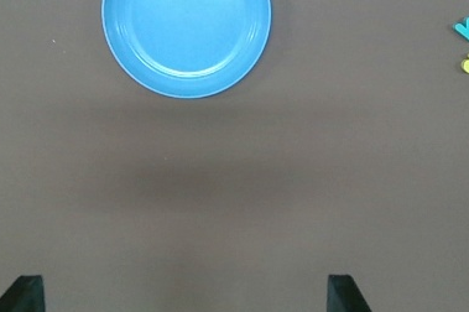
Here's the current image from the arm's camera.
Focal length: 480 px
(1) In the image, to point at the blue plate located at (185, 5), up or down for the end effector?
Solution: Up
(2) Sideways adjustment for the blue plate located at (185, 5)? [centimetres]
Solution: Left 3.0 centimeters
(3) Estimate the distance between the camera and the blue plate located at (185, 5). [centimetres]
Solution: Around 57.3 centimeters
